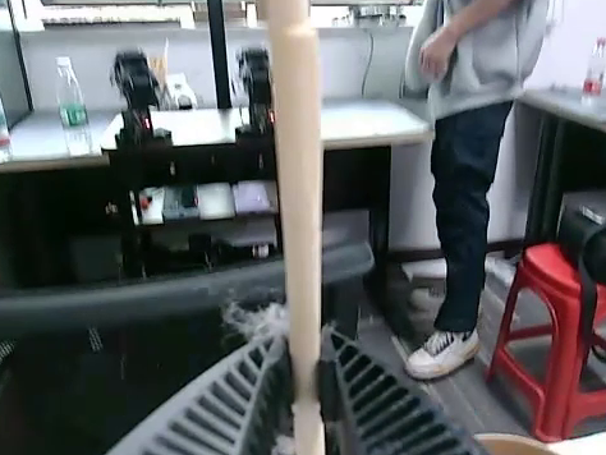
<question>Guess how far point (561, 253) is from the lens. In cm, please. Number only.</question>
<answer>162.6</answer>
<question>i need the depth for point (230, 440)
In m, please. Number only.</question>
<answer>0.092</answer>
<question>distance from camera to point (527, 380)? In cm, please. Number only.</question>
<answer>158.2</answer>
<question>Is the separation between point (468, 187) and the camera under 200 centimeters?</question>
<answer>Yes</answer>
